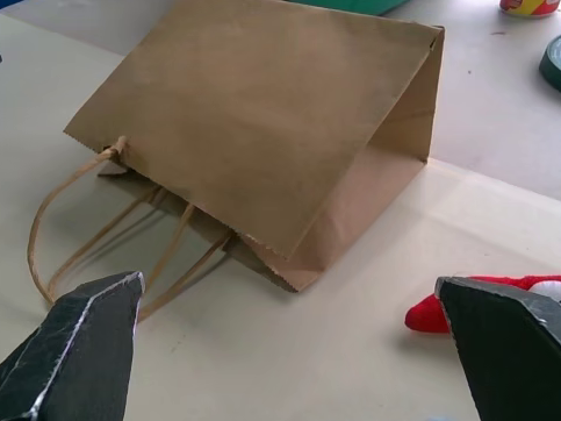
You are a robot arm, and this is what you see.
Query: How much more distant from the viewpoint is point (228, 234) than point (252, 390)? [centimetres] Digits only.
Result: 7.6
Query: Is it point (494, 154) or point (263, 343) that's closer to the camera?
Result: point (263, 343)
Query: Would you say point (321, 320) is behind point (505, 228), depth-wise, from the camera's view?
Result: no
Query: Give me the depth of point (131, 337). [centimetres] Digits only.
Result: 9.1
